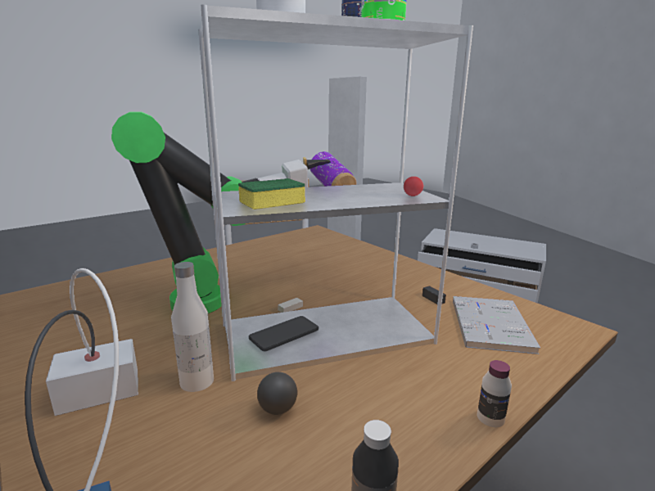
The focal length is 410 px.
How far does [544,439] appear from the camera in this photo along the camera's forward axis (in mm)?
1539

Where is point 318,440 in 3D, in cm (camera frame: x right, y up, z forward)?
(-1.4, -29.9, 62.2)

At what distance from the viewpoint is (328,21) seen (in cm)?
61.1

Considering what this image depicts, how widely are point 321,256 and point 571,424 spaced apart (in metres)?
1.22

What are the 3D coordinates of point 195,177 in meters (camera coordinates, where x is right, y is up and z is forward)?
(-0.293, 0.150, 0.902)

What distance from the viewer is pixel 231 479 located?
556mm

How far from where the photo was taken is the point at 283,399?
0.64 meters

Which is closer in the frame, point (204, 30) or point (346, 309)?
point (204, 30)

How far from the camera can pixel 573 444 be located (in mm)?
1514

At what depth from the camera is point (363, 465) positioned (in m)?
0.45

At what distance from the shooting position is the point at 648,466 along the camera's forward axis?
4.682 ft

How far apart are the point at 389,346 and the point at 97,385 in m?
0.54

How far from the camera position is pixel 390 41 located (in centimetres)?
76.4

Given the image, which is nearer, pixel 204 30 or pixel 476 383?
pixel 204 30

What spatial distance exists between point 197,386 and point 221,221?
0.998 feet

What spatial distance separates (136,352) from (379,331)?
1.681 feet

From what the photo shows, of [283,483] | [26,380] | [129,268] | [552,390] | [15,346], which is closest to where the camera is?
[26,380]
